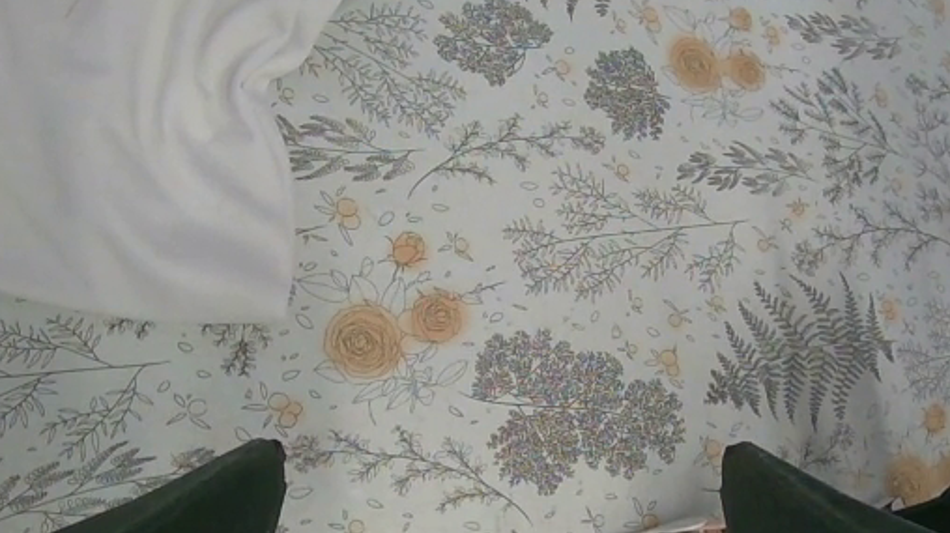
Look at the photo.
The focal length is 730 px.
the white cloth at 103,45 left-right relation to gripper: left
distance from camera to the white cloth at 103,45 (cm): 32.9
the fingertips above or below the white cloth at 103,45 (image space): below
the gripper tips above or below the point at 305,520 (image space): above
